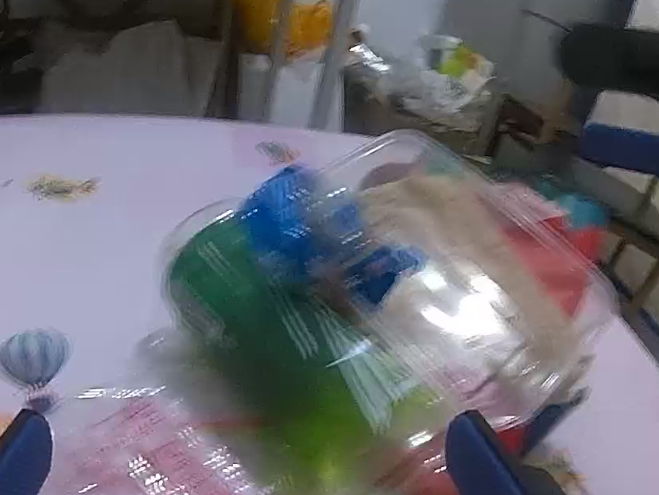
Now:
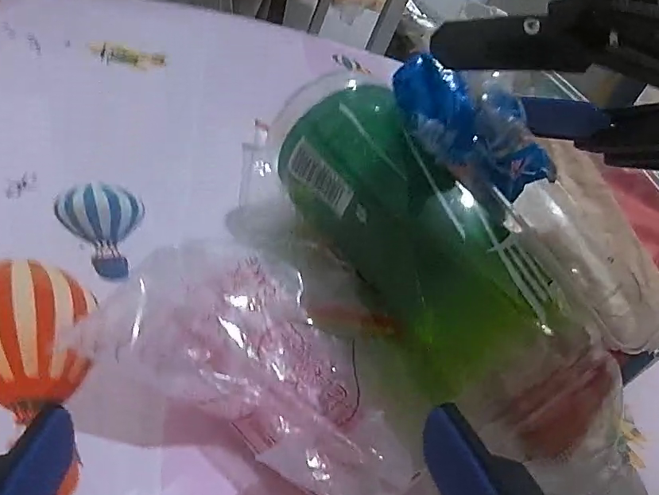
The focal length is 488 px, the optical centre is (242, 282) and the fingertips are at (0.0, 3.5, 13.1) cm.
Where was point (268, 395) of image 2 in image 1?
out of view
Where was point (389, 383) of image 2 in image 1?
[265, 479]
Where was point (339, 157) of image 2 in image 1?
[209, 291]
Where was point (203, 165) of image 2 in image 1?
[123, 291]
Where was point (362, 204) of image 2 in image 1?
[232, 332]
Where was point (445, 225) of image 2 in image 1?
[286, 346]
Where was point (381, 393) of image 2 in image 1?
[257, 489]
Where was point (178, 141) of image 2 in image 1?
[100, 273]
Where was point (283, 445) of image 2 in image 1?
out of view
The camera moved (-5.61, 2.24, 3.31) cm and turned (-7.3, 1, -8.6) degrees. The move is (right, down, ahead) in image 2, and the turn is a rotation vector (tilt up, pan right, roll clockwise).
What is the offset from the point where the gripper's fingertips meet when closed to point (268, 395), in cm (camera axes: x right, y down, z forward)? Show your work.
Same point in image 1: out of view, so can't triangulate
Depth ≈ 14.3 cm
Right of the camera = (x - centre x) × depth / focal length = (268 - 242) × 14.3 / 488 = 0.8 cm
Down from the camera = (y - centre y) × depth / focal length = (395 - 282) × 14.3 / 488 = 3.3 cm
From the fingertips = (right, down, depth) - fingertips = (0.8, 3.3, 14.3) - (0.0, 3.5, 13.1) = (0.8, -0.2, 1.2) cm
If I closed now, would that point be between the fingertips? maybe
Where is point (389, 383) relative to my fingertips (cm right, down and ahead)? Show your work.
Same point in image 1: (265, 479)
Lens distortion: small
Corrected for the turn = (265, 479) rotated by (7.3, -1, 8.6) degrees = (232, 411)
Disparity in x = 232 - 389 = -157 px
Pixels from centre = 232 - 242 = -10 px
Depth = (focal length × move right - pixels from centre × move ahead) / disparity = (488 × (-5.61) - (-10) × 3.31) / (-157) = (-2737.68 - (-33.1)) / (-157) = -2704.58 / (-157) = 17.2 cm
Right of the camera ≈ 5.5 cm
Down from the camera ≈ 3.8 cm
From the fingertips = (right, down, depth) - fingertips = (5.5, 3.8, 17.2) - (0.0, 3.5, 13.1) = (5.5, 0.3, 4.1) cm
If I closed now, would that point be between the fingertips? no
